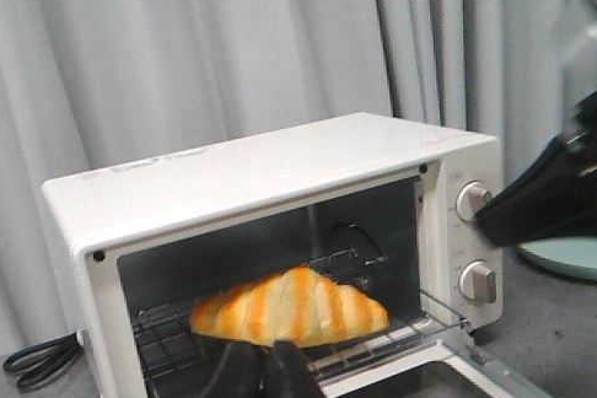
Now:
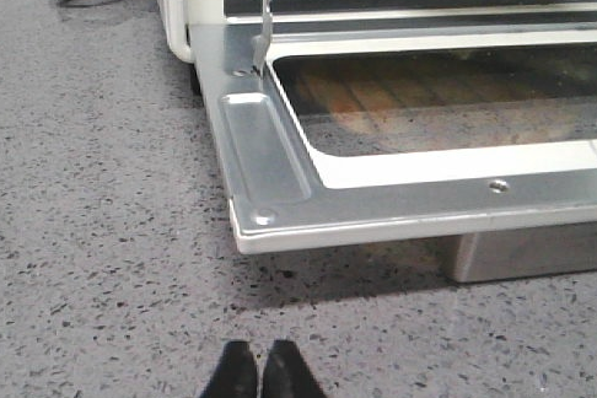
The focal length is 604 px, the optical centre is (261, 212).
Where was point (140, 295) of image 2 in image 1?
out of view
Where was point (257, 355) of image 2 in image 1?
on the gripper
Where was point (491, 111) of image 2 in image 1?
out of view
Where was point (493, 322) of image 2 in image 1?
out of view
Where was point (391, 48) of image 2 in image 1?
out of view
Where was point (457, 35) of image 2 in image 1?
hidden
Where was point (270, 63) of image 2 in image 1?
out of view
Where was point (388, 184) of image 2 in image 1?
out of view
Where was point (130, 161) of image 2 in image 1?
out of view
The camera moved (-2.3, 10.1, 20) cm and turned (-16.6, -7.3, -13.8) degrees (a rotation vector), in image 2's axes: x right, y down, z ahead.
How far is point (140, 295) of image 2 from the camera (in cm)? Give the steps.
Match in image 1: out of view, so can't triangulate
Estimated depth ≈ 20.1 cm
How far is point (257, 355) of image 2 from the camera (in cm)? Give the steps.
Match in image 1: it moves with the camera, so can't triangulate
Estimated depth ≈ 10.4 cm
